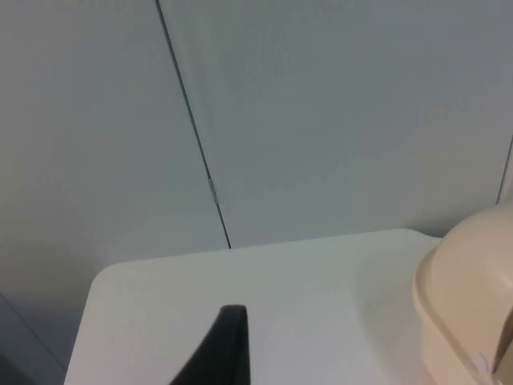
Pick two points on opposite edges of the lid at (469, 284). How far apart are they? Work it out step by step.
Real span ~ 12.6 cm
Opposite edges: (469, 217), (469, 358)
Apparent span = 358 - 217 = 141 px
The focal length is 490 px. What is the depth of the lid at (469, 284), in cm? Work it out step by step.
Depth = focal length * real span / apparent span = 490 * 12.6 / 141 = 43.8 cm
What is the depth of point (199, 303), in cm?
69.2
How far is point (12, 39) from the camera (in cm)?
50.3
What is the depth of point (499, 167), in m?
0.665
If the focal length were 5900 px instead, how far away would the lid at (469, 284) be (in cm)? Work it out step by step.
Depth = focal length * real span / apparent span = 5900 * 12.6 / 141 = 527.2 cm
